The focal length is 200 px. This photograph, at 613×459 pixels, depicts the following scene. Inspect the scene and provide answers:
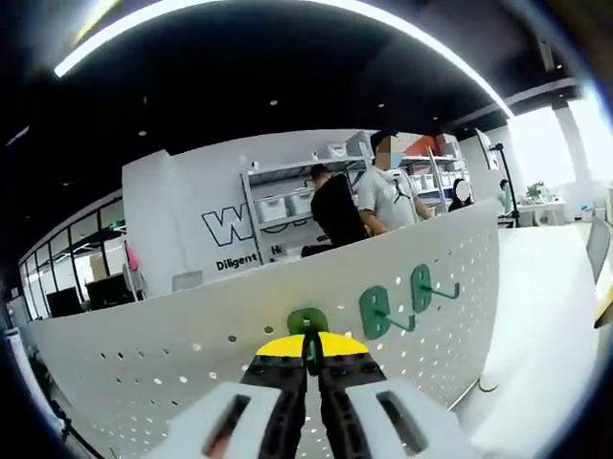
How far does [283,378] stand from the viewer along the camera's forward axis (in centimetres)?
6.2

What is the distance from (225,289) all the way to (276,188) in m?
2.632

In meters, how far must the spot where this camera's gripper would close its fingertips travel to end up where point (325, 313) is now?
0.015

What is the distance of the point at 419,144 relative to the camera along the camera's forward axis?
11.371 ft

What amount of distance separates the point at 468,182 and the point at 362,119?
2618 mm

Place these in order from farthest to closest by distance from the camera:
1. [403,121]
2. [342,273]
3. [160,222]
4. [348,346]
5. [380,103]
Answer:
[403,121] > [380,103] > [160,222] > [342,273] > [348,346]

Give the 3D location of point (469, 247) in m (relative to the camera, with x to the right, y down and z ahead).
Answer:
(0.189, 0.011, 0.181)

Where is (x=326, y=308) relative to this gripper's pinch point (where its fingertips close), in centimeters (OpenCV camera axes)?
(1.5, -0.4, 0.4)

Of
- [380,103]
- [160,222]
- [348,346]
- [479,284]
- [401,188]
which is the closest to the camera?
[348,346]

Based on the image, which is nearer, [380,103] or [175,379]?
[175,379]

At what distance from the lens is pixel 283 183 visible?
2.661 meters

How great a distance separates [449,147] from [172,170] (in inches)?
198.73

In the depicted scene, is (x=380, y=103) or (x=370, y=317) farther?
(x=380, y=103)

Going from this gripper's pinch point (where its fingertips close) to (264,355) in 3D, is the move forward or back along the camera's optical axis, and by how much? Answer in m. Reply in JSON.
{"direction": "back", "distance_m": 0.044}

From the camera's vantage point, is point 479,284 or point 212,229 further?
point 212,229

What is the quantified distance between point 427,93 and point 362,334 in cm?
351.7

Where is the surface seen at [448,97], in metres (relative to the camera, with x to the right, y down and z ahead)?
(2.376, -2.384, 2.149)

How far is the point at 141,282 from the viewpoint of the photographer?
1.777 m

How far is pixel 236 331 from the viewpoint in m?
0.112

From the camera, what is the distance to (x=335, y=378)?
60 millimetres

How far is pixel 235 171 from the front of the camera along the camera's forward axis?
251.1cm

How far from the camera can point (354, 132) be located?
306.5 cm

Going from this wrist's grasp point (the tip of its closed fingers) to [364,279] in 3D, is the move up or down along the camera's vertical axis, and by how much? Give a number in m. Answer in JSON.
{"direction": "up", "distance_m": 0.021}

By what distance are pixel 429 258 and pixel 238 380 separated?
0.183m

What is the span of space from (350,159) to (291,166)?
0.778m

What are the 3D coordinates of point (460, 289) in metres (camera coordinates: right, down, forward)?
(0.171, 0.058, 0.175)

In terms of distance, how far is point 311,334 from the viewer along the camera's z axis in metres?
0.119
